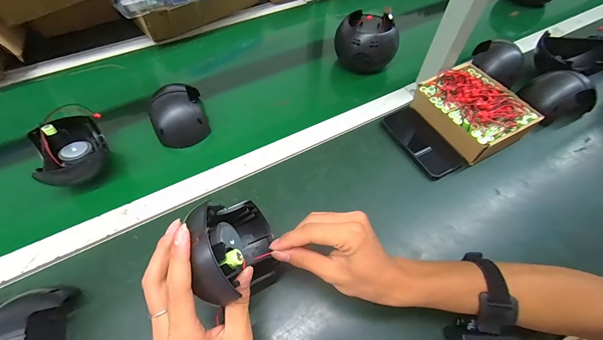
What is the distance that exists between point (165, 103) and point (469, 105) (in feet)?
1.722

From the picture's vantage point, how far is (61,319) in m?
0.331

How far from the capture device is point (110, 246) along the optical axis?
0.378 metres

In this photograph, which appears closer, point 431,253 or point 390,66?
point 431,253

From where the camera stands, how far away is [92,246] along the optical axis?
15.19 inches

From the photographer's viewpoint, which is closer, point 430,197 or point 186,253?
point 186,253

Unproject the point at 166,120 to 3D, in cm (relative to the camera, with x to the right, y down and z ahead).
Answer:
(-23.3, -8.6, 47.5)

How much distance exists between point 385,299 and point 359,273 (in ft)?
0.159

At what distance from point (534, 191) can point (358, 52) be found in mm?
391

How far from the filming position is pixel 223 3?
0.707 m

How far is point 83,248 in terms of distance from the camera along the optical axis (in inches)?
15.27

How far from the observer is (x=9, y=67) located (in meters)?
0.578

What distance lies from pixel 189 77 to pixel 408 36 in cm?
97.0

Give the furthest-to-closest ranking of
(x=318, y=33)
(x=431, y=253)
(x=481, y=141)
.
1. (x=318, y=33)
2. (x=481, y=141)
3. (x=431, y=253)

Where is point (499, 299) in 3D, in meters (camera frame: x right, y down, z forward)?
(0.205, 0.134, 0.285)

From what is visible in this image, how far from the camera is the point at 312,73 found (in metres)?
0.969

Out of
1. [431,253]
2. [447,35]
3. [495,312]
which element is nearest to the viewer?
[495,312]

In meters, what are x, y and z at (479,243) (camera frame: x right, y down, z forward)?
(0.256, 0.106, 0.395)

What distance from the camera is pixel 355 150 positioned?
0.480 m

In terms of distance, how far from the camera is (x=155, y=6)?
0.612 meters

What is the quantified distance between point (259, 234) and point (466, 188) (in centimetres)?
34.0

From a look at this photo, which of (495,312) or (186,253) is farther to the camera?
(495,312)

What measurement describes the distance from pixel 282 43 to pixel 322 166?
1.907ft
